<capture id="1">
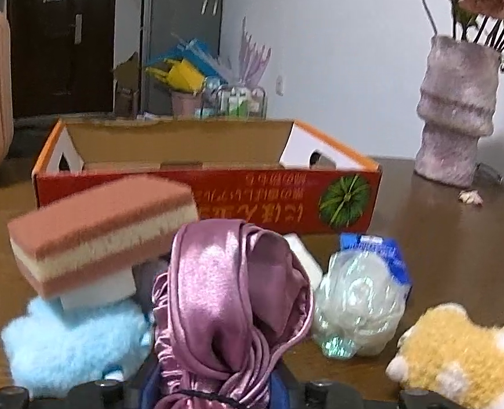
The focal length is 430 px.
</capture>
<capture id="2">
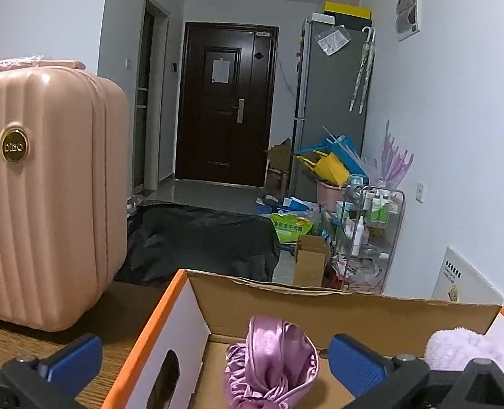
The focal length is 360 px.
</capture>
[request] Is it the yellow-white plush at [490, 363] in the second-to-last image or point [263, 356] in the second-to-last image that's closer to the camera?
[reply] Point [263, 356] in the second-to-last image.
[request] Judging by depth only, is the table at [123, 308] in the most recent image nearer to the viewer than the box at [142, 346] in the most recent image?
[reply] Nope.
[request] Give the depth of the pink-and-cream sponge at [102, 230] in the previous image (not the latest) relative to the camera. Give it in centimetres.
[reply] Approx. 21.5cm.
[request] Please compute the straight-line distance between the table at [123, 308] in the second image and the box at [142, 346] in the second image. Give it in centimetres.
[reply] Approx. 18.0cm.
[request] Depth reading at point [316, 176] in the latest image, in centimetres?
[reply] Approx. 266.7cm.
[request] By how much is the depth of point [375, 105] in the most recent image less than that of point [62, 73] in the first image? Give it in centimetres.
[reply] 186.5cm.
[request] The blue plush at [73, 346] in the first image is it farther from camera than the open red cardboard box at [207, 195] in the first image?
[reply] Nope.
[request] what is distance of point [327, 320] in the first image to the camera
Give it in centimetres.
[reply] Approx. 26.0cm.
